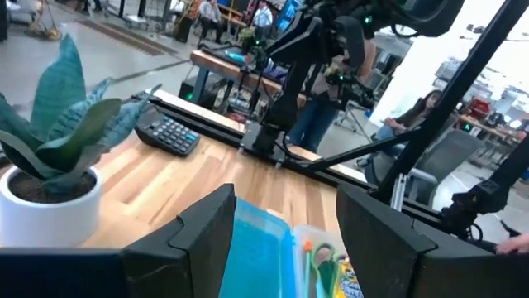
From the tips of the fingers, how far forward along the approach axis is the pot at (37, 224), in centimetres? I'd say 15.0cm.
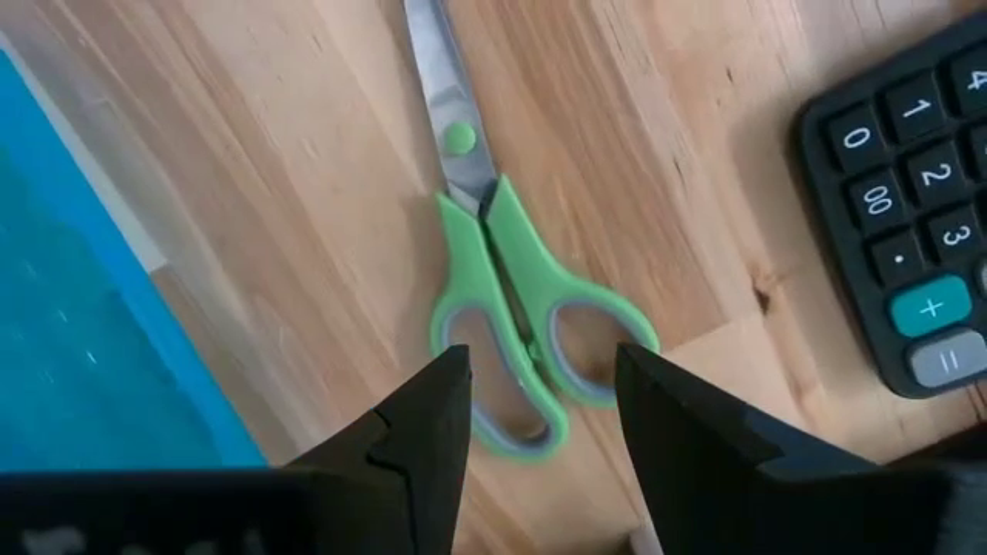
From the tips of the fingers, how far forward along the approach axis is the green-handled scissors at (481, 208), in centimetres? I'd say 7.2cm.
